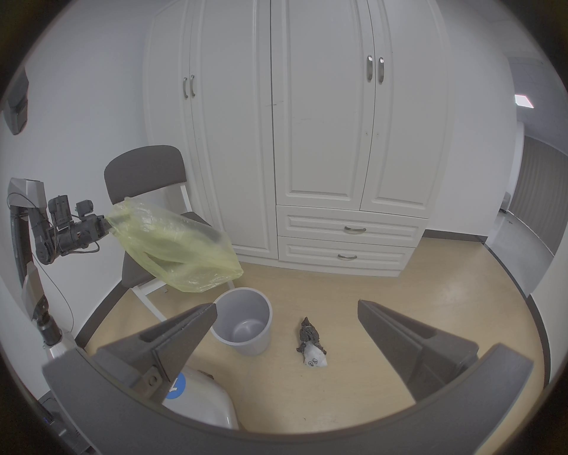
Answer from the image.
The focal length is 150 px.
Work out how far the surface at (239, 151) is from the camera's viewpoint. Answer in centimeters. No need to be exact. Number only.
63
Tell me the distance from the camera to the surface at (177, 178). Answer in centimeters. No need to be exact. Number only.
64
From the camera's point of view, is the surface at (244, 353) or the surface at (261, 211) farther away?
surface at (261, 211)
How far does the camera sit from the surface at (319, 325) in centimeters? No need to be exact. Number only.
65
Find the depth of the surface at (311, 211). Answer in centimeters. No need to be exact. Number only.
72
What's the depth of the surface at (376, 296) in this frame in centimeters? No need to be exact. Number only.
76
